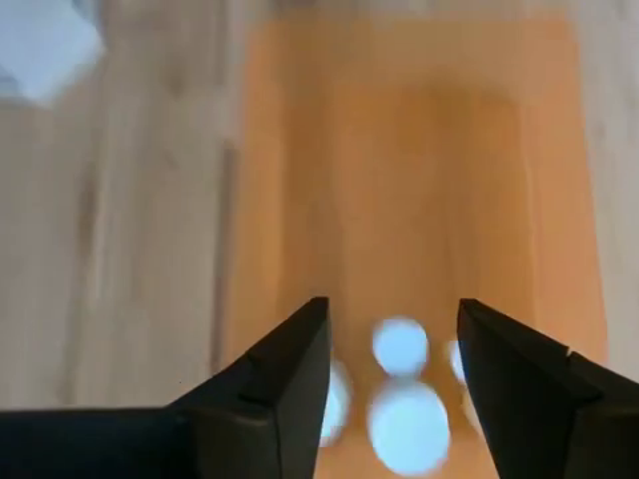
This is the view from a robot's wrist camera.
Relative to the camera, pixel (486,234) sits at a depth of 0.271m.
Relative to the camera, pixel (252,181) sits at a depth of 0.304m.
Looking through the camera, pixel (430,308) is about 0.268m away.
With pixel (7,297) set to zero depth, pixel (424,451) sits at -0.127m.
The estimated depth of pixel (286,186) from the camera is 0.300m.
